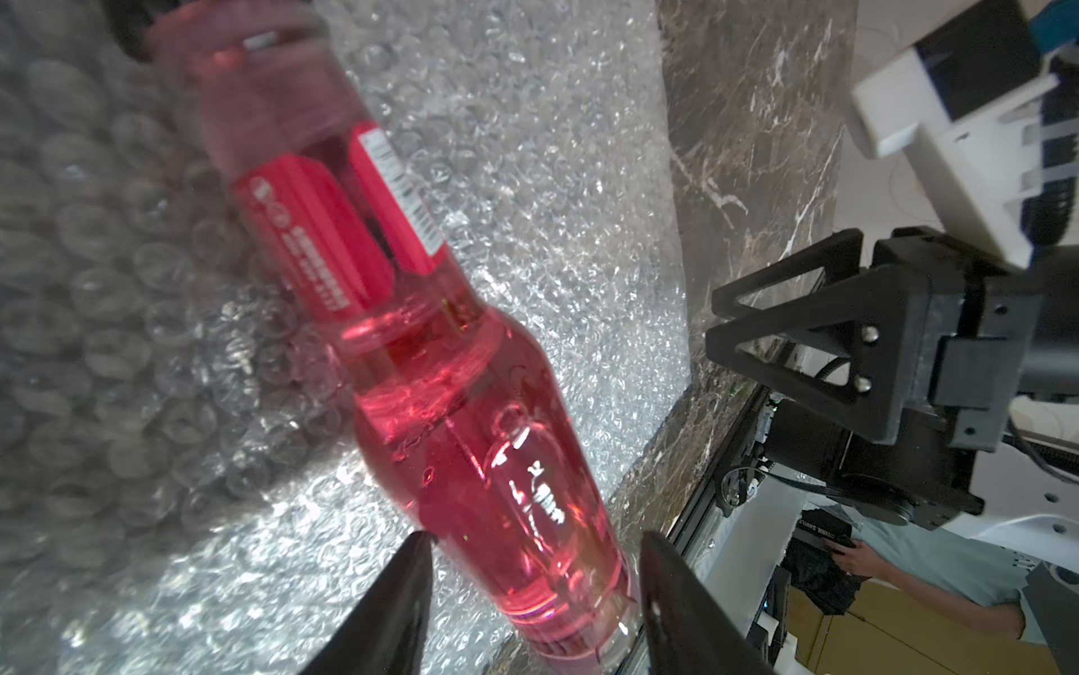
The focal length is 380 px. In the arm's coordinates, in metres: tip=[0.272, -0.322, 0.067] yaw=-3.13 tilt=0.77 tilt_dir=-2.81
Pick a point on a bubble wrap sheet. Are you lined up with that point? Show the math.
Bubble wrap sheet: pixel (204, 528)
Going straight down, the gripper lands at: (533, 549)
Error right in the picture: about -0.061 m
Error up in the picture: about 0.008 m
Picture right, in the arm's axes = (cos(yaw), sin(yaw)) = (cos(-3.13), sin(-3.13)) = (-1.000, -0.012)
Picture up, in the arm's axes = (-sin(yaw), cos(yaw)) = (0.012, -1.000)
Move = error right * picture right + error up * picture up = -0.061 * (-1.000, -0.012) + 0.008 * (0.012, -1.000) = (0.061, -0.007) m
Goal = tip + move = (0.272, -0.322) + (0.061, -0.007) = (0.333, -0.329) m
Distance to move = sqrt(0.061^2 + (-0.007)^2) = 0.061 m
Lined up (within 0.02 m)? 0.061 >= 0.02, so no
